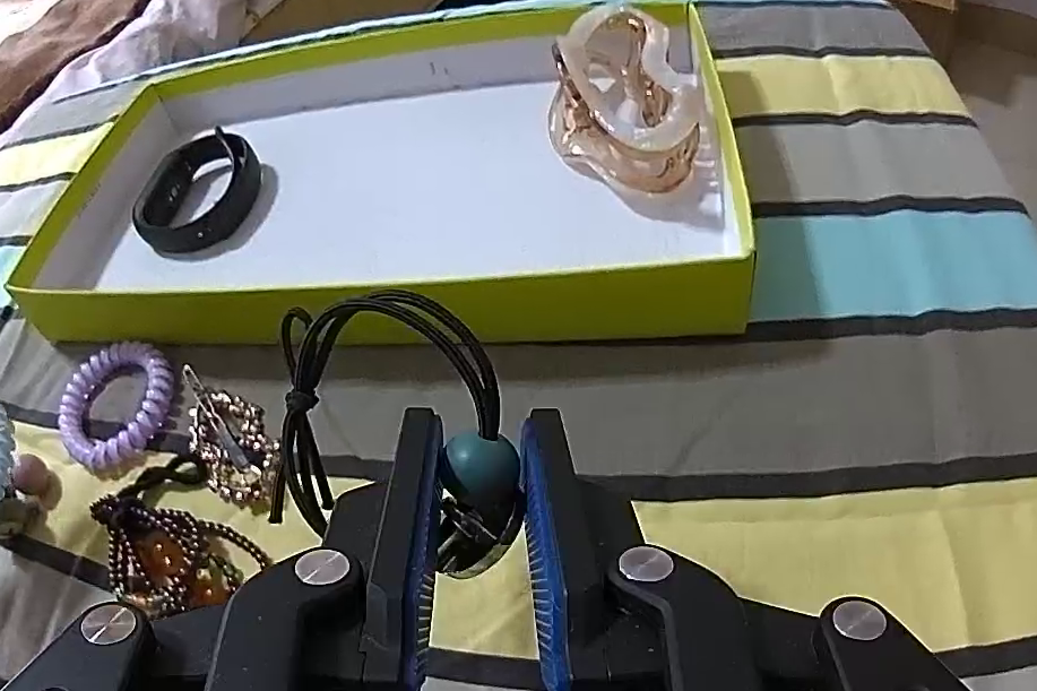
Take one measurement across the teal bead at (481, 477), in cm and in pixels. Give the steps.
Physical size ≈ 1.2 cm
Opposite edges: (481, 437), (481, 507)
Size in pixels = 507 - 437 = 70 px
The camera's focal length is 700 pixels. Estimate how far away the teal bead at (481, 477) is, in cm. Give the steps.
Distance from the camera = focal length × physical size / size in pixels = 700 × 1.2 / 70 = 12.0 cm
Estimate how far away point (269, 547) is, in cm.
18.0
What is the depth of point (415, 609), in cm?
7.4
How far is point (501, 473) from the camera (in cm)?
11.4
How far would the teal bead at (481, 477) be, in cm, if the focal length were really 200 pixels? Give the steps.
Distance from the camera = focal length × physical size / size in pixels = 200 × 1.2 / 70 = 3.4 cm
